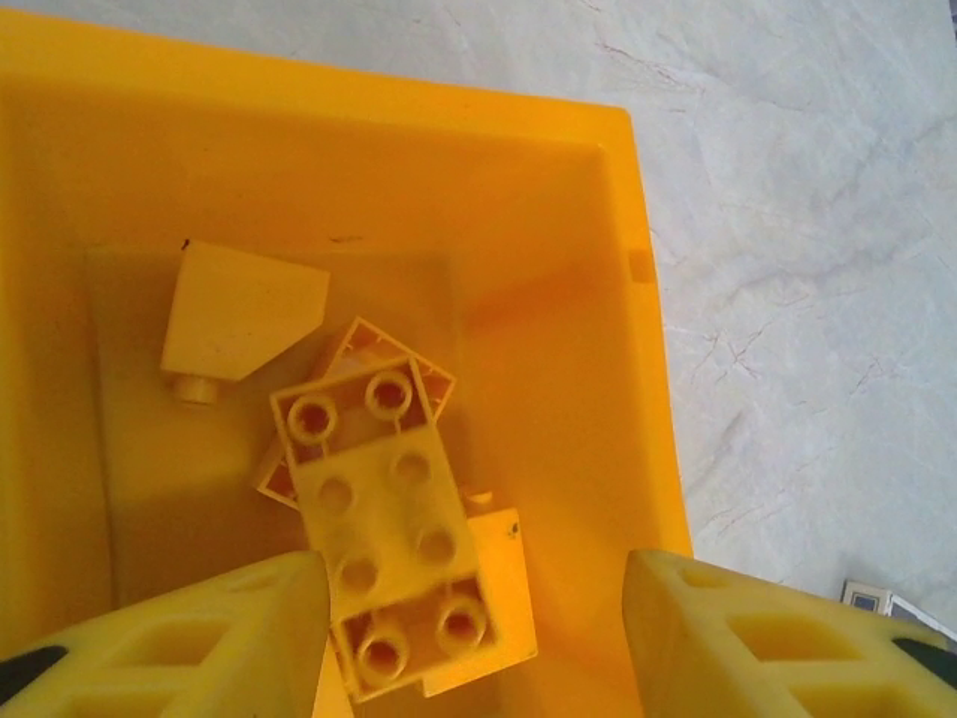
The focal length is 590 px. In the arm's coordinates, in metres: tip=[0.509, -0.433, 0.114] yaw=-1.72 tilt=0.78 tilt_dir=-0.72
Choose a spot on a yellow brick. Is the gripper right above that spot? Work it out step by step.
Yellow brick: pixel (382, 524)
Going straight down, the gripper lands at: (397, 555)
Gap right in the picture ≈ -0.003 m
Gap up in the picture ≈ 0.006 m
Picture right, in the arm's axes = (cos(yaw), sin(yaw)) = (cos(-1.72), sin(-1.72)) = (-0.149, -0.989)
Picture up, in the arm's axes = (-sin(yaw), cos(yaw)) = (0.989, -0.149)
Move = gap right × picture right + gap up × picture up = -0.003 × (-0.149, -0.989) + 0.006 × (0.989, -0.149) = (0.006, 0.002) m
Goal = tip + move = (0.509, -0.433) + (0.006, 0.002) = (0.515, -0.431) m
Length of the move = √(0.006² + 0.002²) = 0.006 m
Lined up (within 0.02 m)? 0.006 < 0.02, so yes
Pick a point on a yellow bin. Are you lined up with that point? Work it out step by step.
Yellow bin: pixel (636, 225)
Going straight down, the gripper lands at: (397, 555)
Gap right in the picture ≈ 0.039 m
Gap up in the picture ≈ 0.068 m
Picture right, in the arm's axes = (cos(yaw), sin(yaw)) = (cos(-1.72), sin(-1.72)) = (-0.149, -0.989)
Picture up, in the arm's axes = (-sin(yaw), cos(yaw)) = (0.989, -0.149)
Move = gap right × picture right + gap up × picture up = 0.039 × (-0.149, -0.989) + 0.068 × (0.989, -0.149) = (0.061, -0.049) m
Goal = tip + move = (0.509, -0.433) + (0.061, -0.049) = (0.570, -0.482) m
Length of the move = √(0.061² + (-0.049)²) = 0.078 m
Lined up (within 0.02 m)? 0.078 ≥ 0.02, so no
